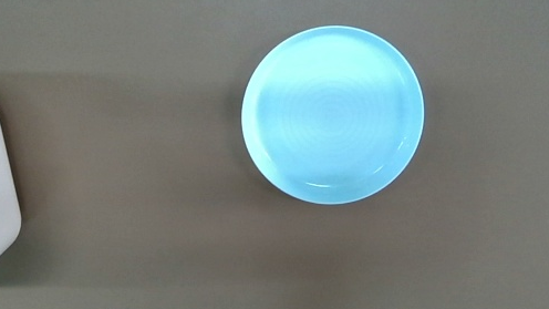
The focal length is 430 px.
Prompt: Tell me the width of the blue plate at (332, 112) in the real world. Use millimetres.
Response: Approx. 186 millimetres.

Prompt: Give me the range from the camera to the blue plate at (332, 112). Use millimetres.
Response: Approx. 446 millimetres.

